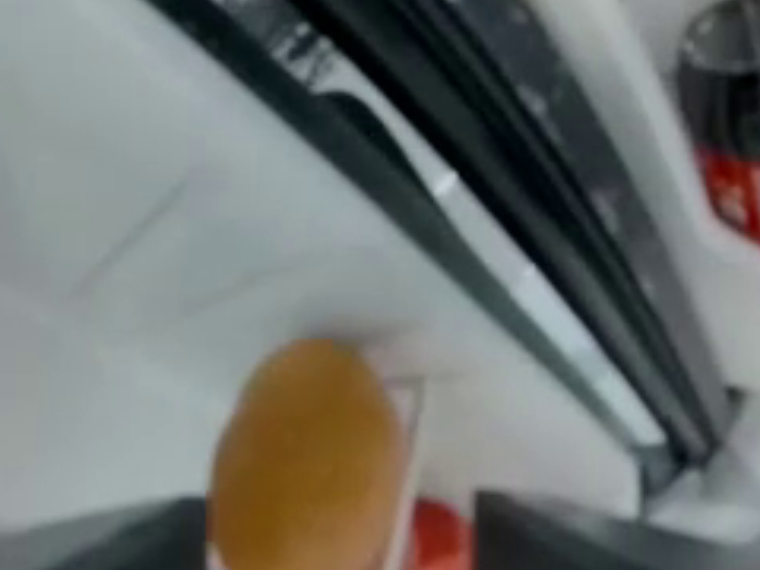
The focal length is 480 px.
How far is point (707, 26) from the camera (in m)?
0.12
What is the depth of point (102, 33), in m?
0.10
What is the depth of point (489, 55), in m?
0.10
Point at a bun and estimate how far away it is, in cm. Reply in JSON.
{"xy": [305, 467], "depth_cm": 13.8}
